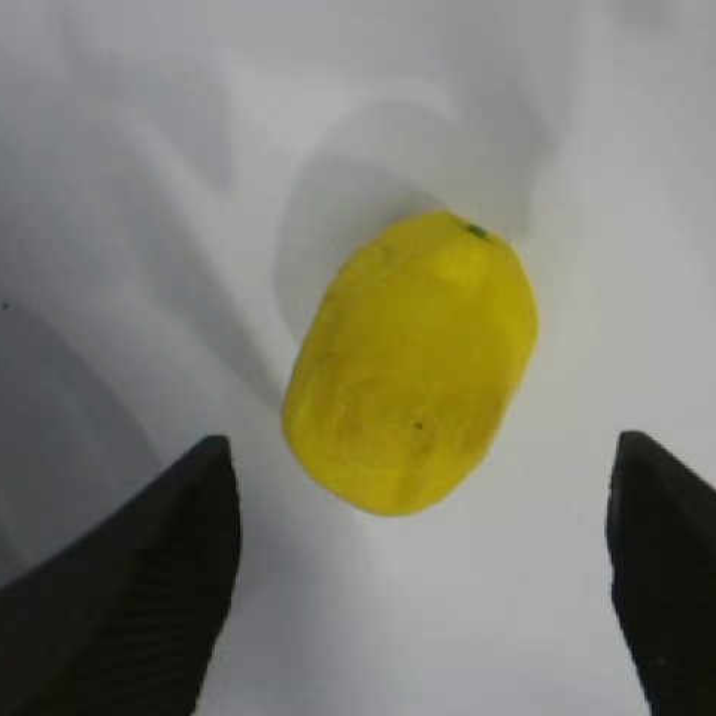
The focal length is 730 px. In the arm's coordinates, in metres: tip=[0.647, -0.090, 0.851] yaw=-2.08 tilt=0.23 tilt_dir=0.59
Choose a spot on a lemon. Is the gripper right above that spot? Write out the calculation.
Lemon: at (419, 342)
Spot straight below the gripper: (439, 425)
Gap right in the image ≈ -0.004 m
Gap up in the image ≈ 0.016 m
Image right, in the arm's axes = (cos(yaw), sin(yaw)) = (cos(-2.08), sin(-2.08)) = (-0.487, -0.873)
Image up, in the arm's axes = (-sin(yaw), cos(yaw)) = (0.873, -0.487)
Move = gap right × image right + gap up × image up = -0.004 × (-0.487, -0.873) + 0.016 × (0.873, -0.487) = (0.016, -0.004) m
Goal = tip + move = (0.647, -0.090) + (0.016, -0.004) = (0.663, -0.094) m
Distance to move = √(0.016² + (-0.004)²) = 0.016 m
Lined up (within 0.02 m)? 0.016 < 0.02, so yes
